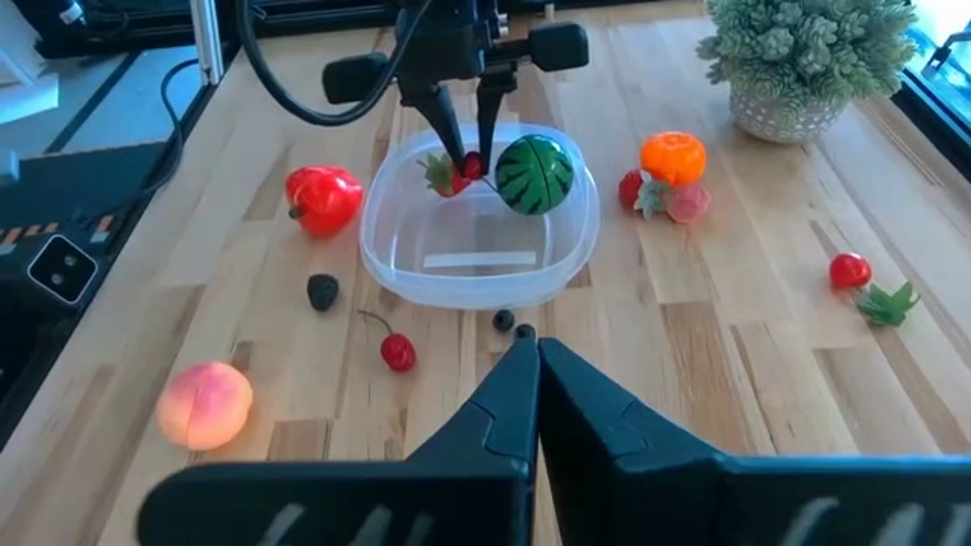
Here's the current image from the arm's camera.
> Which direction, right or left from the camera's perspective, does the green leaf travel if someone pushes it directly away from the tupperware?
Right
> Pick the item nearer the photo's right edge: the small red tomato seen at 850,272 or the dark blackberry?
The small red tomato
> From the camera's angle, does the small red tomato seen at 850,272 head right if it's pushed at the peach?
No
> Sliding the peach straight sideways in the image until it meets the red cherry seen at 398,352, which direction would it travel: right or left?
Right
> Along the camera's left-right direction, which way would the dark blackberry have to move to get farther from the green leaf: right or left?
Left
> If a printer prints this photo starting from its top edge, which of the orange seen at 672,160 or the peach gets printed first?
The orange
